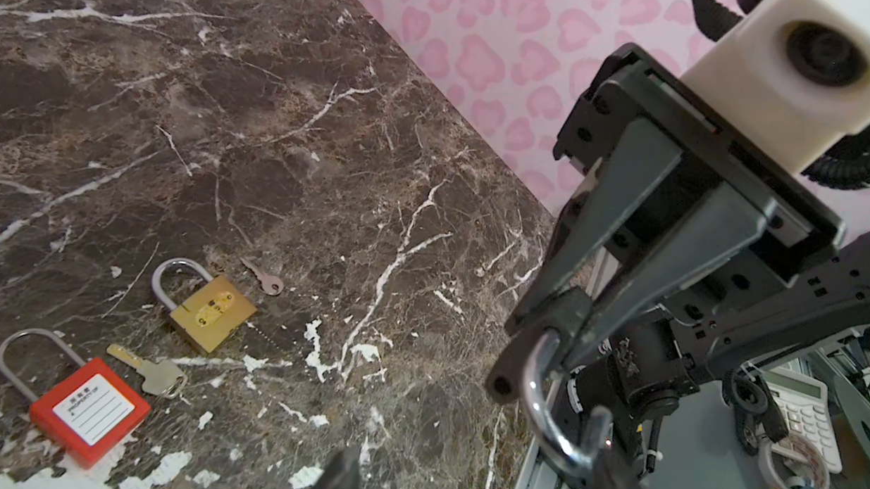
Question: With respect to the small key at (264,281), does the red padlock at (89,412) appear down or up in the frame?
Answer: down

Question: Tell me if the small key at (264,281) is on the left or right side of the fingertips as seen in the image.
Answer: left

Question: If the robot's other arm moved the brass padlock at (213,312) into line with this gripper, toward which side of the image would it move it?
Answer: right

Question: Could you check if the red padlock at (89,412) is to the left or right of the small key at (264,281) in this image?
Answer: left

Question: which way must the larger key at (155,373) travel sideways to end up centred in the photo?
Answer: right

